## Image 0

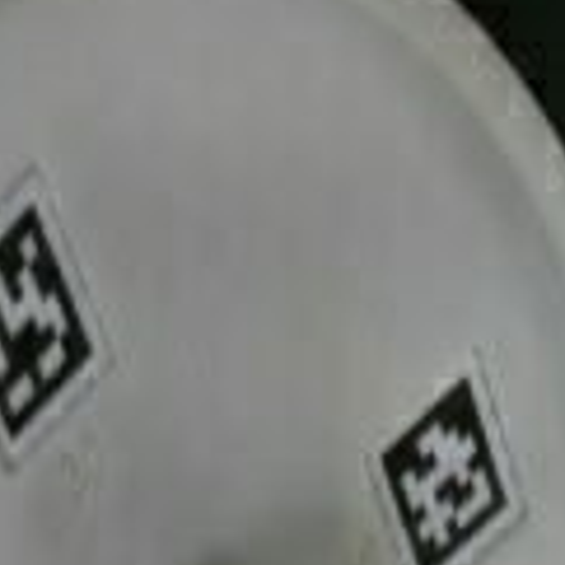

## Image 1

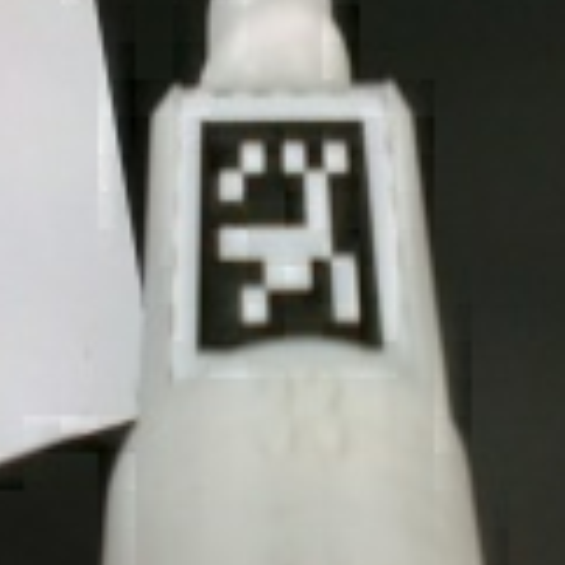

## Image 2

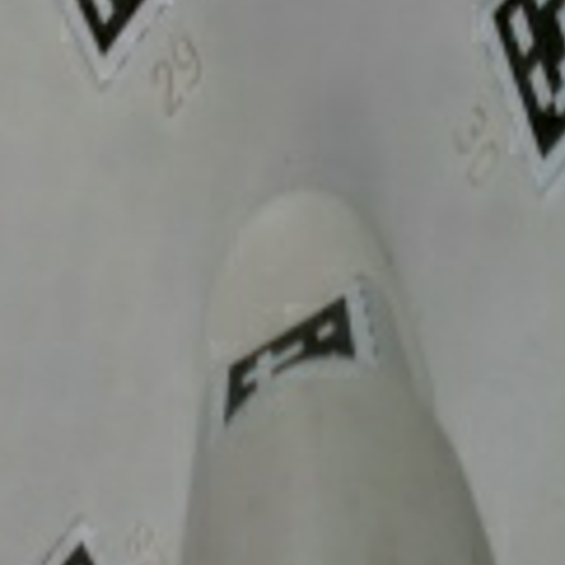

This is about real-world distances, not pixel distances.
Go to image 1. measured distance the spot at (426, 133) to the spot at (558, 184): 0.04m
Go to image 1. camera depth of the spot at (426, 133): 0.24m
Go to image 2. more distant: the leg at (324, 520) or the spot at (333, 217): the spot at (333, 217)
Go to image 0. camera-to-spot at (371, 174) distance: 0.14m
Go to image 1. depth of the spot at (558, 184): 0.24m
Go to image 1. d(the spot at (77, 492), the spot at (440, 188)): 0.12m
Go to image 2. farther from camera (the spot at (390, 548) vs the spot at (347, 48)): the spot at (347, 48)
